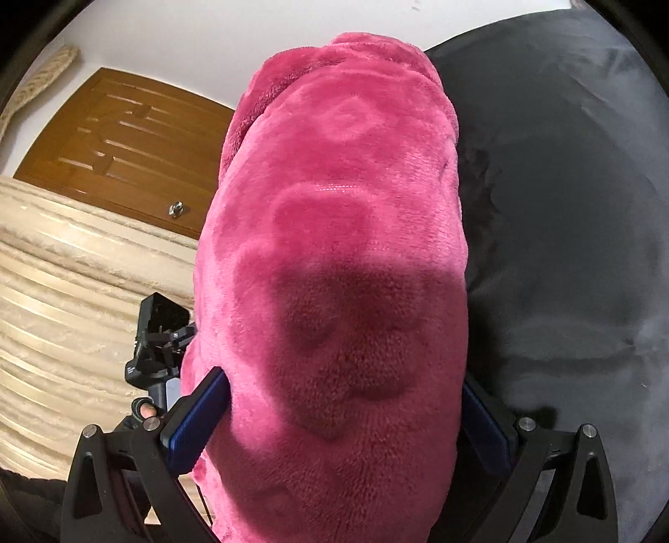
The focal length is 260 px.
How far does the camera sit from the point at x=297, y=459, in inches? No need to be exact. Format: JSON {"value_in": 3}
How far does the camera sit from the point at x=381, y=177, in inches? No need to be exact. Format: JSON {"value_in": 3}
How far does the camera sit from the point at x=360, y=353, in inches? No need to be exact. Format: JSON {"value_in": 3}
How far does the camera sit from the point at x=302, y=406, in inches? No need to be exact. Format: JSON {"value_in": 3}
